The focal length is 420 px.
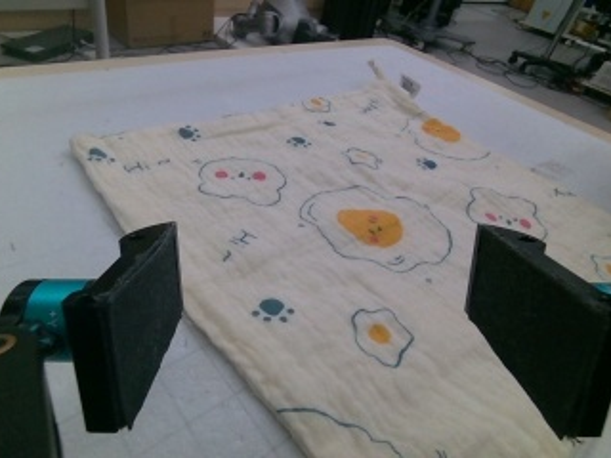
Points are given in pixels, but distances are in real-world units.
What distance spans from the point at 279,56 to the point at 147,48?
2.06 meters

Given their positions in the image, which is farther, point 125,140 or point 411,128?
point 411,128

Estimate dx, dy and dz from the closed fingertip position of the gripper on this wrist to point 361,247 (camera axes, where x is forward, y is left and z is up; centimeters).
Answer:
(11.9, -2.7, -0.3)

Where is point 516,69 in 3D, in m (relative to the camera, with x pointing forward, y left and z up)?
(3.201, -1.594, 1.208)

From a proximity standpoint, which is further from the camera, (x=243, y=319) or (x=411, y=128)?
(x=411, y=128)

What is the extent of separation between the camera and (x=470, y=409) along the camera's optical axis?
0.17 m

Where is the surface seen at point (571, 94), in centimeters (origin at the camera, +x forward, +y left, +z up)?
(297.3, -185.9, 94.2)

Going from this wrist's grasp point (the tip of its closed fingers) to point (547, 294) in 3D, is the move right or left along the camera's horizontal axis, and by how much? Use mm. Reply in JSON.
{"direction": "right", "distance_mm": 40}

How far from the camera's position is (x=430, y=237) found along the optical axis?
25.2 cm

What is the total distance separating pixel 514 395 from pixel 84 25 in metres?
2.50

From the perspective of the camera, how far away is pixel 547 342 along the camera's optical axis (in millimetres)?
76

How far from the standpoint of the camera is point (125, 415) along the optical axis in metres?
0.07

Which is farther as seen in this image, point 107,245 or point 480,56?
point 480,56

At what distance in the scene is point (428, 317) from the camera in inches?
7.94

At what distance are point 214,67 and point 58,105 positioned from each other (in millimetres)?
157

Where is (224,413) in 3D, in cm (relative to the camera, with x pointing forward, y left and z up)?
(14.7, 2.9, -6.6)

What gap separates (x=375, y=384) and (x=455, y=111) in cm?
34.0

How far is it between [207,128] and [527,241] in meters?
0.26

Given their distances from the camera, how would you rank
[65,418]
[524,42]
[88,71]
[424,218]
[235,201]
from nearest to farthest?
[65,418] < [235,201] < [424,218] < [88,71] < [524,42]

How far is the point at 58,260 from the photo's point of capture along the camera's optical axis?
0.18 metres

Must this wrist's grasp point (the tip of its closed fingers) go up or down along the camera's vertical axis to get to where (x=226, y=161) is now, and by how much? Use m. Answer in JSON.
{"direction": "up", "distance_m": 0.053}

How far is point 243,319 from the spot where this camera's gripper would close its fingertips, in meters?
0.08

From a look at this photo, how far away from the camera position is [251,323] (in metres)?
0.18

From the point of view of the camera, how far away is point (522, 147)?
38.7cm

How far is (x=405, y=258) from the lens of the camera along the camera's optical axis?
232 millimetres

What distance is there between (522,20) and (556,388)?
18.496 ft

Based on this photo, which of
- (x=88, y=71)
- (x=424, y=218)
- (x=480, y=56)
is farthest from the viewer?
(x=480, y=56)
